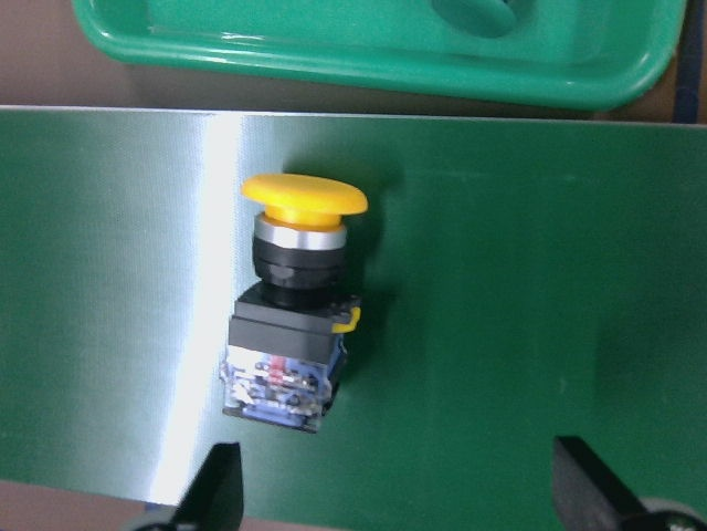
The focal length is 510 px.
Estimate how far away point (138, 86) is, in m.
0.250
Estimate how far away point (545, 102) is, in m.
0.204
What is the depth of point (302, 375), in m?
0.147
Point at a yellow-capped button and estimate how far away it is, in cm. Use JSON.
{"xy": [295, 199], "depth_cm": 14.4}
